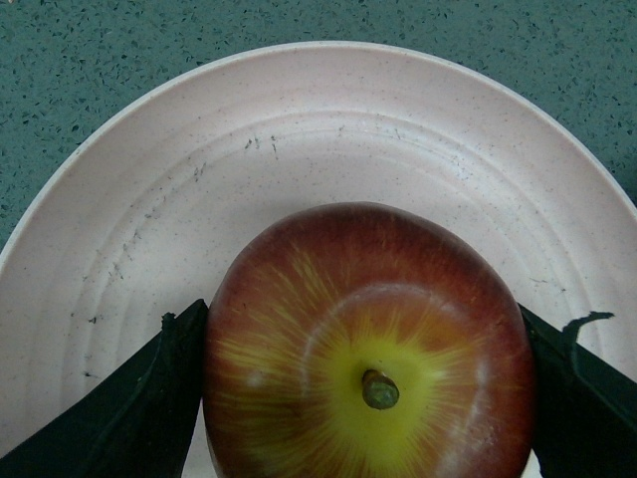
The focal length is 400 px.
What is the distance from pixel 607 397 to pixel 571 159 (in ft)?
0.337

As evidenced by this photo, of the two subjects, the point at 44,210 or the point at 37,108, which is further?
the point at 37,108

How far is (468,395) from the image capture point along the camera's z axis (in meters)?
0.072

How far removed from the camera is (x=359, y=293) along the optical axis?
74 mm

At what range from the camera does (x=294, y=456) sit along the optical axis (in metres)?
0.070

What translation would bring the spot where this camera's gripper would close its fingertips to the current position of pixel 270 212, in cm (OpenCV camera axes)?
(-2.8, -3.0, 4.6)

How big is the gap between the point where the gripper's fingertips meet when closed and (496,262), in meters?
0.077

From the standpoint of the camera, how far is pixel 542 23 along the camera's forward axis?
0.620 ft

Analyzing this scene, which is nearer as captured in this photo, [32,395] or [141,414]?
[141,414]

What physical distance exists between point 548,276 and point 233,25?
165 millimetres

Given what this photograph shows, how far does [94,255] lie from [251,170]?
0.061 m

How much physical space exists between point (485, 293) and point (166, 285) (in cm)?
10.5

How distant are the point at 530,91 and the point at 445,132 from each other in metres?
0.062

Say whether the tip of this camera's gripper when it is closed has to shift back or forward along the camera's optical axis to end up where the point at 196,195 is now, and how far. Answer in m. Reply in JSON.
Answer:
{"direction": "forward", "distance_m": 0.042}

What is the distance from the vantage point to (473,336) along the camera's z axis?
0.074 meters

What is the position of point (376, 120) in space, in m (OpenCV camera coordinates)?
(0.022, -0.047, 0.152)

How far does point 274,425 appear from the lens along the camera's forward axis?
0.071m

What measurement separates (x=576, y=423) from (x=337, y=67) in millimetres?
126

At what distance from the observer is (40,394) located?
0.121m

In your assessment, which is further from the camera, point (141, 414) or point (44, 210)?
point (44, 210)

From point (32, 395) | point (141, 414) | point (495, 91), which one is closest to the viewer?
point (141, 414)

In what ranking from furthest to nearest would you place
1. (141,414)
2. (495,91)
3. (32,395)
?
(495,91), (32,395), (141,414)

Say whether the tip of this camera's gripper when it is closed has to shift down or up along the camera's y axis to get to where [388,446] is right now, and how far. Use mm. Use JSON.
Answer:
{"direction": "down", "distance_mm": 18}

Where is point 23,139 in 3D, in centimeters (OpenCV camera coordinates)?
(-11.4, -4.1, 15.2)

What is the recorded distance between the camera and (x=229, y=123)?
0.468 ft

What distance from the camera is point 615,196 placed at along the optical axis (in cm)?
13.7

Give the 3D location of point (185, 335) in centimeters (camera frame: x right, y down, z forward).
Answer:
(-2.7, 1.8, 8.1)
